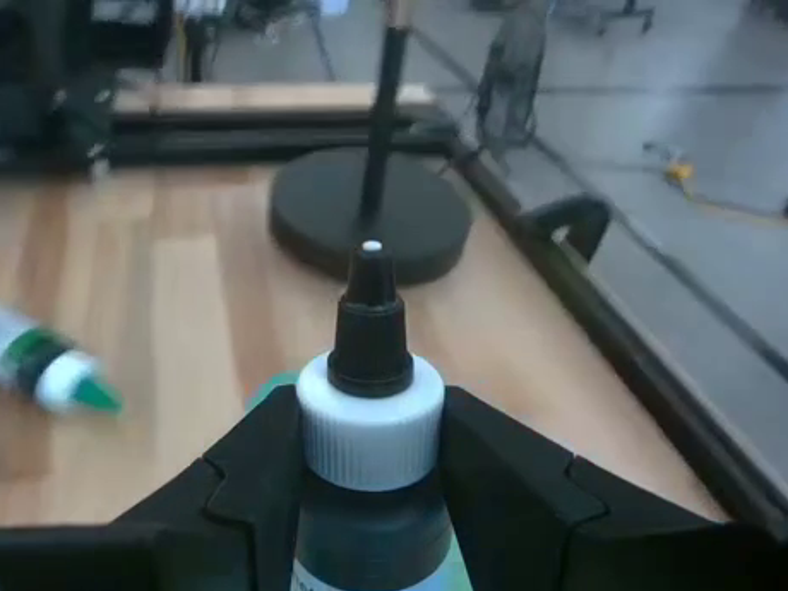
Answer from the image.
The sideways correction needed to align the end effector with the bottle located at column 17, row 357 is 0.156 m to the left.
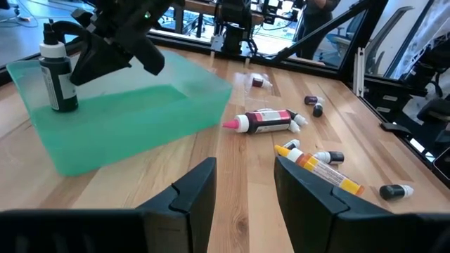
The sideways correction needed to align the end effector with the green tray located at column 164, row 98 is 0.128 m to the left.
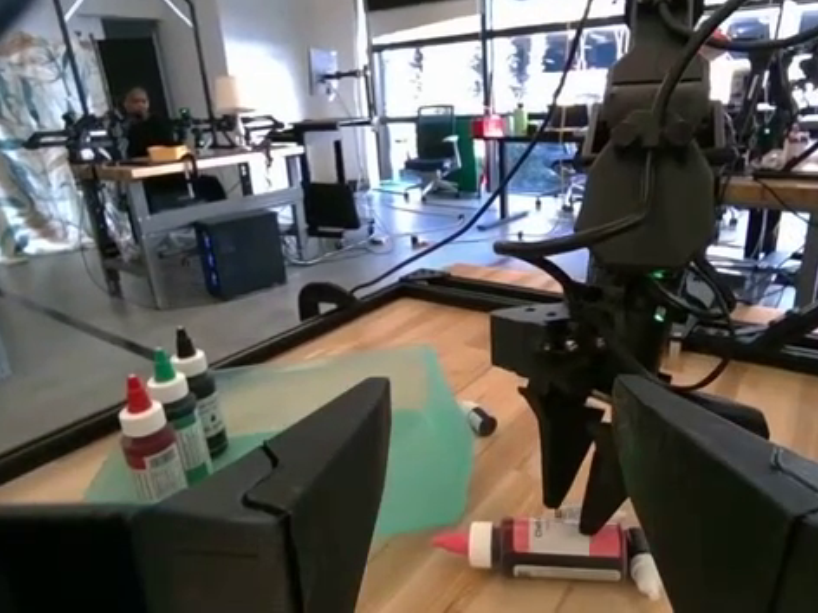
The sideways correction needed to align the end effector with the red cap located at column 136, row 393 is 0.228 m to the left.
